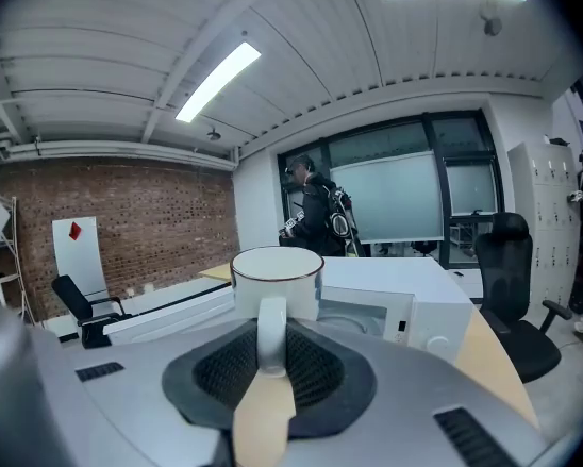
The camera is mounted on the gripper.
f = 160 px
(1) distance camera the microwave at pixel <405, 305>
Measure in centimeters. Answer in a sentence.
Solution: The camera is separated from the microwave at pixel <405, 305> by 23.7 centimeters.
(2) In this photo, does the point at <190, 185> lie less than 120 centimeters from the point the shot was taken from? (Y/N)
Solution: N
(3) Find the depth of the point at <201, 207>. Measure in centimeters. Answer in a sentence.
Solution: Along the camera's viewing axis, the point at <201, 207> is 271.5 centimeters out.
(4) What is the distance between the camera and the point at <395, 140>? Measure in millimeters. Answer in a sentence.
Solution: The distance between the lens and the point at <395, 140> is 2119 millimeters.
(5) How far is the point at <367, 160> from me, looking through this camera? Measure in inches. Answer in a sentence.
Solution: Along the camera's viewing axis, the point at <367, 160> is 93.7 inches out.
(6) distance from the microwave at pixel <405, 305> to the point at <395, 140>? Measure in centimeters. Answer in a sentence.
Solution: The direct distance between the microwave at pixel <405, 305> and the point at <395, 140> works out to 282.2 centimeters.
